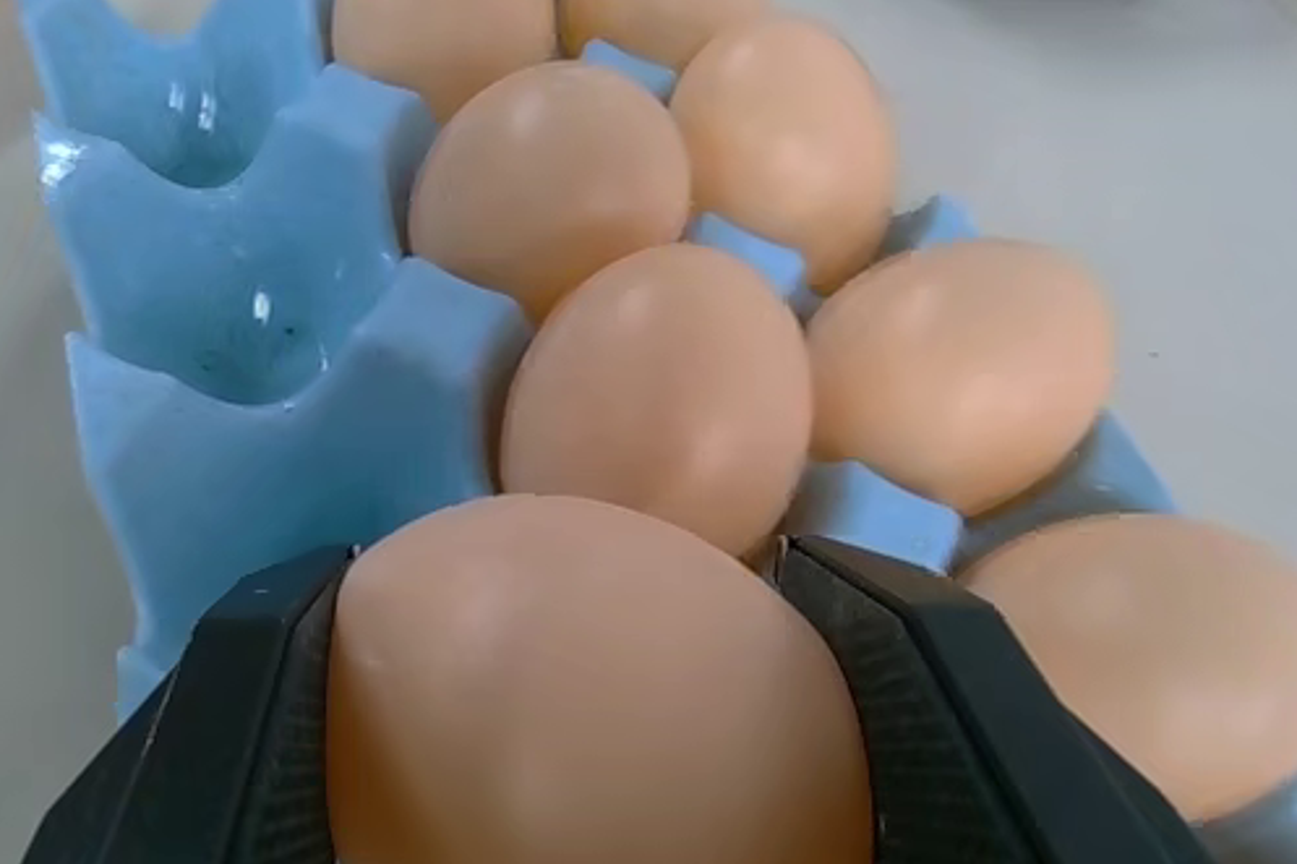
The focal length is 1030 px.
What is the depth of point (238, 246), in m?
0.163
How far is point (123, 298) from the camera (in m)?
0.151
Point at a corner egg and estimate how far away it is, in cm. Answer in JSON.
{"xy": [658, 400], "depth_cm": 12.3}
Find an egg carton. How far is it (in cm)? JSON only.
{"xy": [270, 186], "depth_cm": 16.2}
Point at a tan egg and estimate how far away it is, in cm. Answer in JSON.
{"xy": [1170, 625], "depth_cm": 12.2}
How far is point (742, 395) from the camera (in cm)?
12.5
